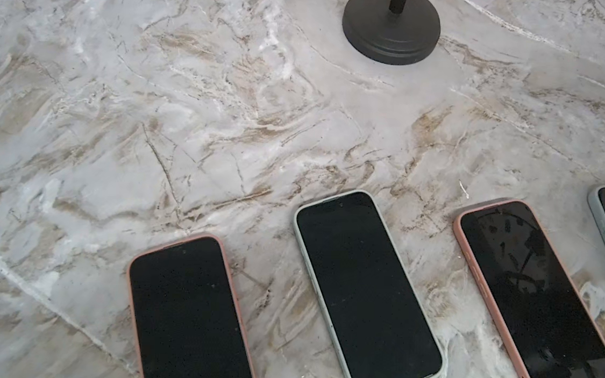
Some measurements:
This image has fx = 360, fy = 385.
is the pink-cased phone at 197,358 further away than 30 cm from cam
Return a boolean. False
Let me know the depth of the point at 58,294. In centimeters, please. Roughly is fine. Approx. 26 cm.
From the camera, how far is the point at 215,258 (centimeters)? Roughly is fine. Approx. 27 cm.
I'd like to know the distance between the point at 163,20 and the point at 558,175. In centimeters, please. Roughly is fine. Approx. 43 cm.
